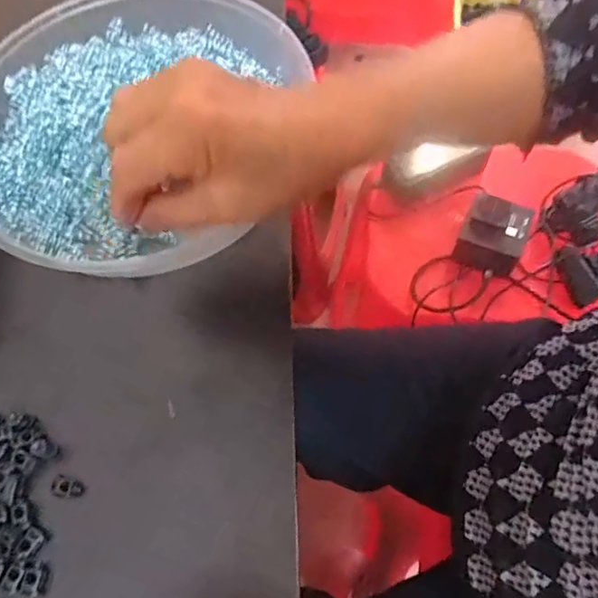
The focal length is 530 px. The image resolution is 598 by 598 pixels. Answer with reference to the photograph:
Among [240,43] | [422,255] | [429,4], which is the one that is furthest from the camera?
[429,4]

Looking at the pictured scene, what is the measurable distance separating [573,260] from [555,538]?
1.316ft

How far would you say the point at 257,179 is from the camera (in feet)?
0.792

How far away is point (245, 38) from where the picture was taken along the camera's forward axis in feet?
1.322

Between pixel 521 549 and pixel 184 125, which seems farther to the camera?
pixel 521 549

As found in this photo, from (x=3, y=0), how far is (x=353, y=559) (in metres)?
0.772

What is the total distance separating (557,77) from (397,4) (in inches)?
30.57

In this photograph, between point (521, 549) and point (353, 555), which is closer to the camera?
point (521, 549)

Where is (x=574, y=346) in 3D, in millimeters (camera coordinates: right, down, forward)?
(184, 33, 352)

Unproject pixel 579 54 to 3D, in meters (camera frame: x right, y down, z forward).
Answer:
(0.141, -0.120, 0.282)

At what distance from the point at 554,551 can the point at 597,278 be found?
1.302 feet

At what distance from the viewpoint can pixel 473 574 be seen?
32.9 cm

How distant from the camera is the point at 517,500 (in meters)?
0.309

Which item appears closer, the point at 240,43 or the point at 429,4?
the point at 240,43

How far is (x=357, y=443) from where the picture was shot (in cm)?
48.9

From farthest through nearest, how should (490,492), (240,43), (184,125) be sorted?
(240,43)
(490,492)
(184,125)

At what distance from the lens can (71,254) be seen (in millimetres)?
336

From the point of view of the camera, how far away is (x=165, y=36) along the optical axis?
0.406 m

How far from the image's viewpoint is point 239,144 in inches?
9.03

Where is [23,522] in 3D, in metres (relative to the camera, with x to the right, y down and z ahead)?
(-0.143, 0.117, 0.260)

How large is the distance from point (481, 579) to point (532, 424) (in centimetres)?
10.5

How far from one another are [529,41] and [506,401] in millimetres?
220

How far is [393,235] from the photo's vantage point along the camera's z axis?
67.8 centimetres
